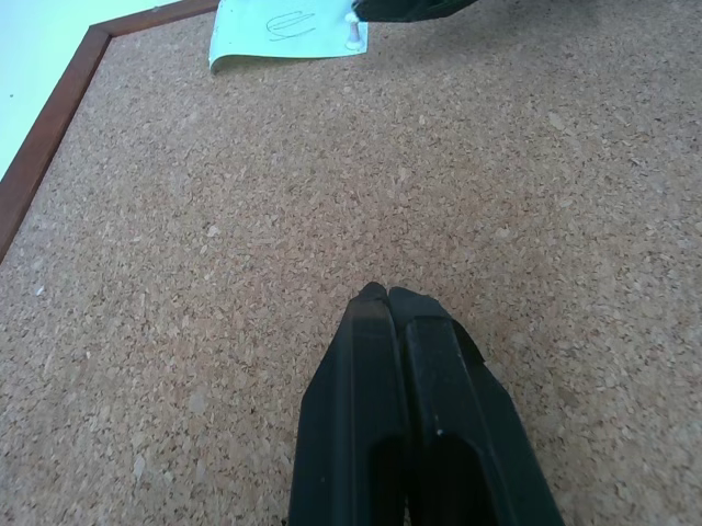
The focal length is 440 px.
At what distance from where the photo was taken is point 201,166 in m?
0.157

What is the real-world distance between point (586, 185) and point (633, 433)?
2.57 inches

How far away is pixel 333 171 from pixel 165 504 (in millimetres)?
102

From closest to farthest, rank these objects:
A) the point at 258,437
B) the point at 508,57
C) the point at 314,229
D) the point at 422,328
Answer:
the point at 422,328 < the point at 258,437 < the point at 314,229 < the point at 508,57

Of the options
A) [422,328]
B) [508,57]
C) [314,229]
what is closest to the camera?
[422,328]

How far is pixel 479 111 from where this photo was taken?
14.3 cm

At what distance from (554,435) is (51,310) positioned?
143 millimetres

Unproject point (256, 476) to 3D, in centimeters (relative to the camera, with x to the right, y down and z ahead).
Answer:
(-2.1, 4.6, 9.3)

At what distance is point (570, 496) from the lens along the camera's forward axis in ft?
0.264

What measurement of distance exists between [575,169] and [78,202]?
0.558 ft

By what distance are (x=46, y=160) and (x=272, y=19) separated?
4.72 inches

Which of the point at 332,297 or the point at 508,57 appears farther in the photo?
the point at 508,57

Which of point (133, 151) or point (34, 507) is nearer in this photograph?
point (34, 507)

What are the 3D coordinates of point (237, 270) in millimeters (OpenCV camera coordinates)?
(-33, 2, 126)

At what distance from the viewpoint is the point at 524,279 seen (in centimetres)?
10.6

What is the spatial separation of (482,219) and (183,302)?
0.285 ft

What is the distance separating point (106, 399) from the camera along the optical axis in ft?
0.365

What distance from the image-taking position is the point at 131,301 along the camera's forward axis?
128 millimetres

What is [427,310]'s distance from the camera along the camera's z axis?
0.082 m

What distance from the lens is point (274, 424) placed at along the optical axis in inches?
3.88

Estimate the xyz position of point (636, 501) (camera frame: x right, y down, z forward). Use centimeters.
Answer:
(5.3, 4.4, 7.9)

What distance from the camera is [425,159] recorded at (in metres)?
0.135

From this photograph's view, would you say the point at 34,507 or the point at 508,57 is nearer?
the point at 34,507
